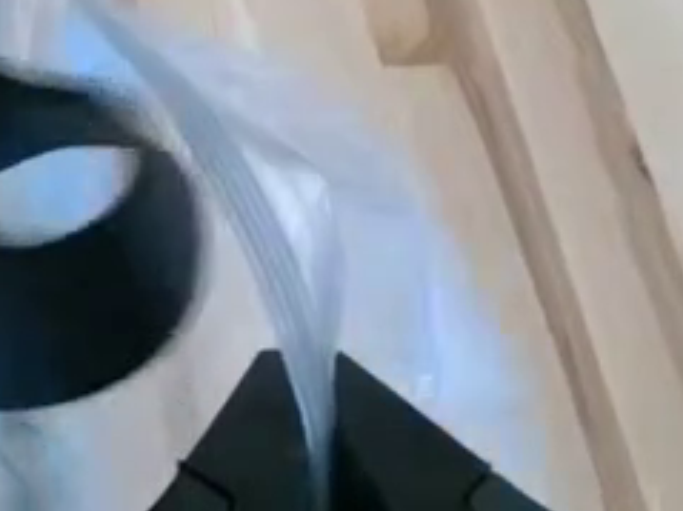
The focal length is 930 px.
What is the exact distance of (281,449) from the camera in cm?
7.8

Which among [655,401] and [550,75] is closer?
[655,401]

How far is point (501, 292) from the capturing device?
27.7 centimetres

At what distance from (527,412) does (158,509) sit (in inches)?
8.28

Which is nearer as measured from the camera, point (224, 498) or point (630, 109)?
point (224, 498)

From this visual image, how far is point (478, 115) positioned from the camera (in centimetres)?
29.8

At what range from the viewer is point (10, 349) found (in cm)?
7.9

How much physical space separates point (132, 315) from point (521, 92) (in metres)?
0.247

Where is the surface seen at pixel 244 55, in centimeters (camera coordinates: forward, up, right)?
(27.1, 5.9, -2.9)

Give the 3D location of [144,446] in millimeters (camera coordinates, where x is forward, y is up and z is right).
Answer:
(221, -46, -48)

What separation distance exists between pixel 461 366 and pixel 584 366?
4.0 cm

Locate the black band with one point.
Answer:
(27,284)

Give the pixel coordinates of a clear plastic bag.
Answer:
(138, 58)

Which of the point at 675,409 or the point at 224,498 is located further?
the point at 675,409

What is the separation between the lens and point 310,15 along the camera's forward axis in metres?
0.286

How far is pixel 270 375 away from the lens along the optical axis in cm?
9.6

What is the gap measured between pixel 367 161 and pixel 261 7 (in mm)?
58

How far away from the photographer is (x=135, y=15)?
0.263 metres

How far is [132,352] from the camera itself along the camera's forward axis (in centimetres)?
8.0
